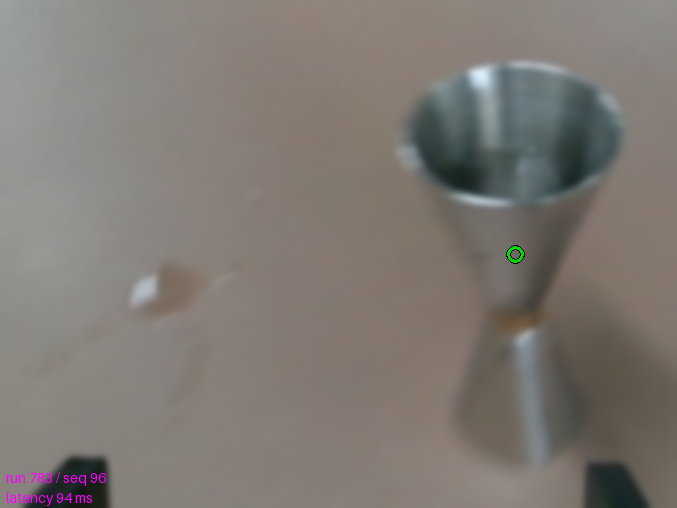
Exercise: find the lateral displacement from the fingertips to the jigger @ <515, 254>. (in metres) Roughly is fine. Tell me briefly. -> The lateral offset of the jigger @ <515, 254> from the gripper fingertips is 0.04 meters right.
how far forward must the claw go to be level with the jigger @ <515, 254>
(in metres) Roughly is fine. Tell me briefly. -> Along the tool axis, the jigger @ <515, 254> sits beyond the tool tip by 0.05 meters.
